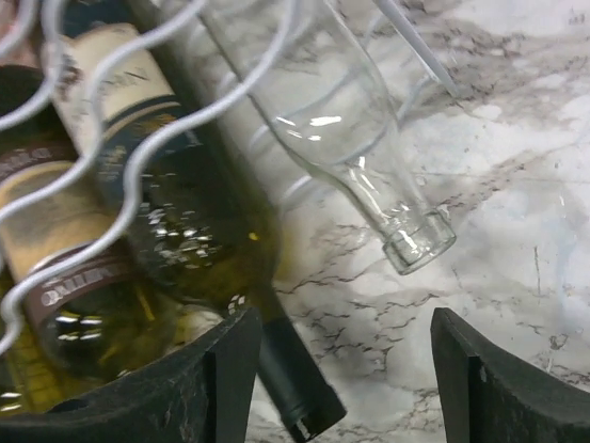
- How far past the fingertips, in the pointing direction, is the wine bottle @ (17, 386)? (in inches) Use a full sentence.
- Measured along the approach axis, the fingertips are short of the wine bottle @ (17, 386) by 1.5 inches.
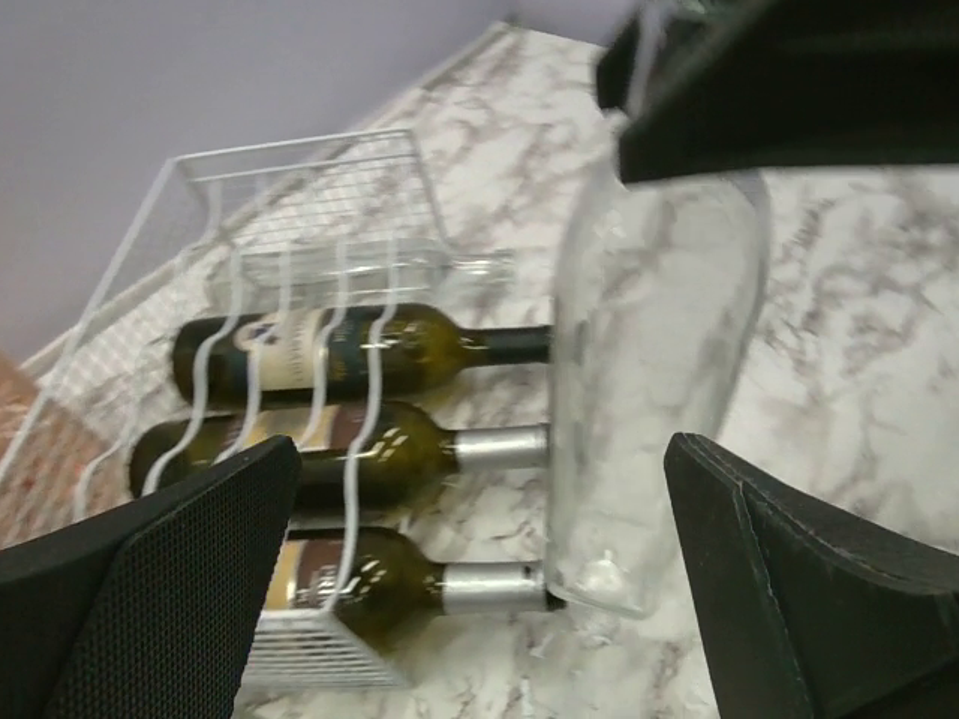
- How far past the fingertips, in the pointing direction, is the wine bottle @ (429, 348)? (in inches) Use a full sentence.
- Measured along the approach axis, the fingertips are short of the wine bottle @ (429, 348) by 9.0 inches.
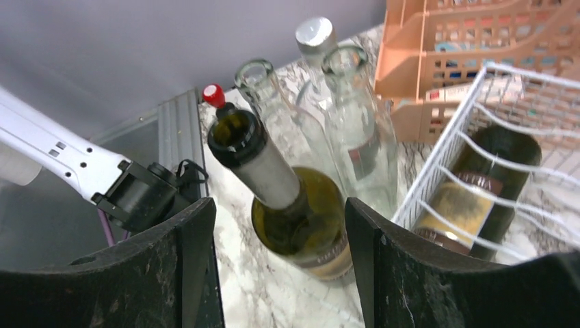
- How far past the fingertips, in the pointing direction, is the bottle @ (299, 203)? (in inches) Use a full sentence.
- Measured along the approach axis, the fingertips are short of the bottle @ (299, 203) by 0.9 inches.
